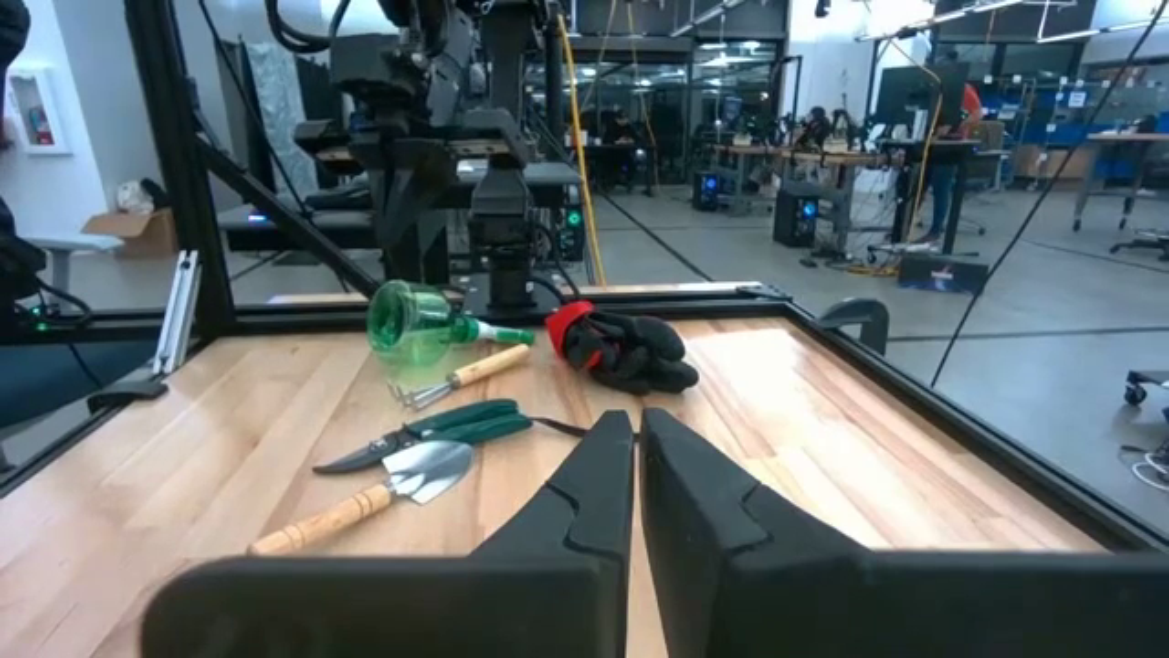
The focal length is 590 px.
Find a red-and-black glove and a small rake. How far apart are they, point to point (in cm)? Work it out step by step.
Red-and-black glove: pixel (621, 348), depth: about 58.1 cm
Small rake: pixel (492, 366), depth: about 60.2 cm
Offset across the image: about 13.2 cm
Depth offset = 60.2 - 58.1 = 2.1 cm
Straight-line distance = sqrt(offset across the image^2 + depth offset^2) = sqrt(13.2^2 + 2.1^2) = 13.4 cm
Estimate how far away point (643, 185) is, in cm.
652.6
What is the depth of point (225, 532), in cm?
38.1
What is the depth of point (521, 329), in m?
0.739
